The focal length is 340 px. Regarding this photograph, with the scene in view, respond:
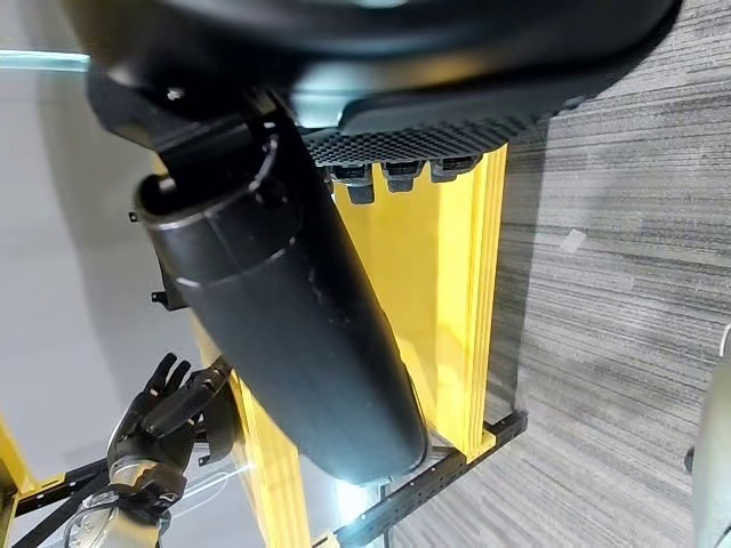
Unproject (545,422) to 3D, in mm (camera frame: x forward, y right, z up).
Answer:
(715, 377, -288)

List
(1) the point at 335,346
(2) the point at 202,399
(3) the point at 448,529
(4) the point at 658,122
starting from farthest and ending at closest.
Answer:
(3) the point at 448,529, (4) the point at 658,122, (2) the point at 202,399, (1) the point at 335,346

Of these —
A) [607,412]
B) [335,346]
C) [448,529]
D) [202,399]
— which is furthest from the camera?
[448,529]

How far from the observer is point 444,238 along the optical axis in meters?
0.581

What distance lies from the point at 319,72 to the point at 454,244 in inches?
21.33

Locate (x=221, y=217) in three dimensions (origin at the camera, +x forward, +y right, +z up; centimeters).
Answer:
(5.4, -2.2, 1.0)

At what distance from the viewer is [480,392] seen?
0.627m

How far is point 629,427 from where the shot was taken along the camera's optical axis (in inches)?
22.76

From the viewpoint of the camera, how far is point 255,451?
414mm

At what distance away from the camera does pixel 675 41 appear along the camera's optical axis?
1.388 ft

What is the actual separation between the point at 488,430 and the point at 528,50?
0.791 m

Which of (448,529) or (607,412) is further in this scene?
(448,529)

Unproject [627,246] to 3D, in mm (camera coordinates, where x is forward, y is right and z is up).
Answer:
(523, 400, 58)

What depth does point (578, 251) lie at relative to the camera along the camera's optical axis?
1.913ft

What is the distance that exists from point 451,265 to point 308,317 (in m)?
0.542

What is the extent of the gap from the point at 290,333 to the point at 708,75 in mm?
608

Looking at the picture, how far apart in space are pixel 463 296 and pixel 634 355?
0.283 metres

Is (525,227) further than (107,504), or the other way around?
(525,227)

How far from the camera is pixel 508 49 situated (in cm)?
4.7

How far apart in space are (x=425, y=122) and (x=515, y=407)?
2.747ft

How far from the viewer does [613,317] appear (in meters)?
0.561

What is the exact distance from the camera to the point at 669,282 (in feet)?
1.604

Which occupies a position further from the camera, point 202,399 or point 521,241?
point 521,241
